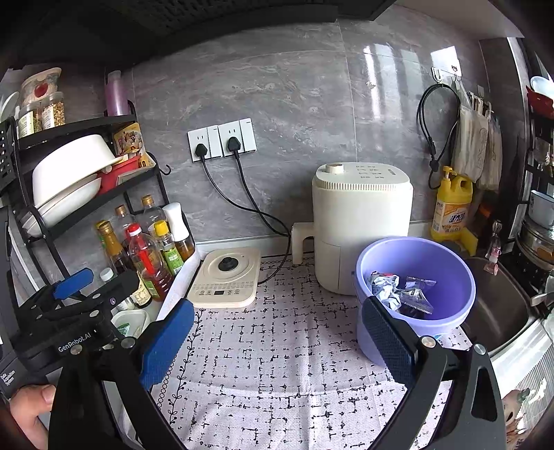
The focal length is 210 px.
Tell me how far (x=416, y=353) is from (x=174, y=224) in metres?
0.59

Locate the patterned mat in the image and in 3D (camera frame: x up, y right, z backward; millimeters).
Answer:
(277,346), at (-207, 1, -368)

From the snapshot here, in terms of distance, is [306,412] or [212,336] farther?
[212,336]

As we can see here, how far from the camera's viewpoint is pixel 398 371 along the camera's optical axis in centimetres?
6.6

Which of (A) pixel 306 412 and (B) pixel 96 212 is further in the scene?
(B) pixel 96 212

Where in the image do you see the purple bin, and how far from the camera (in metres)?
[450,312], 0.236 metres

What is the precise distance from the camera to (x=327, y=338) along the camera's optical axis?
368 millimetres

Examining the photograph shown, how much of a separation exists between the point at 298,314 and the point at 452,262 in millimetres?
321

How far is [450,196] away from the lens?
46.2 centimetres

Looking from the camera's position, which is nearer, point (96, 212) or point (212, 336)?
point (212, 336)

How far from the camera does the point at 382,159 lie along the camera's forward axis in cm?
50.7

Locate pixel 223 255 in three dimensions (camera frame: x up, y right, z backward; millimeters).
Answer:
(-53, -160, -618)

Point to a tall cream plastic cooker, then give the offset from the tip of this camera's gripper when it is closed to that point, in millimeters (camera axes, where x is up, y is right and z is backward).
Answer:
(360, 222), offset (64, 144, -221)

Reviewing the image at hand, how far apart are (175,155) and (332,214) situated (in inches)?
17.81

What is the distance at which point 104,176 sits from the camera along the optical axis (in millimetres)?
334

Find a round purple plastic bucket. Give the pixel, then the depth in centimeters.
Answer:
(444, 277), 28.1 centimeters

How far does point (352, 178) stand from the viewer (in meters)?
0.36

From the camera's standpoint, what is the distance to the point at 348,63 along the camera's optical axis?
1.250 feet

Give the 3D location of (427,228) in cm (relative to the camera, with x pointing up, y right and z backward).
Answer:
(2.9, 50.6, -58.4)

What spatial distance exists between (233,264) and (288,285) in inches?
6.37

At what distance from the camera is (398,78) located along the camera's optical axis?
1.254 feet
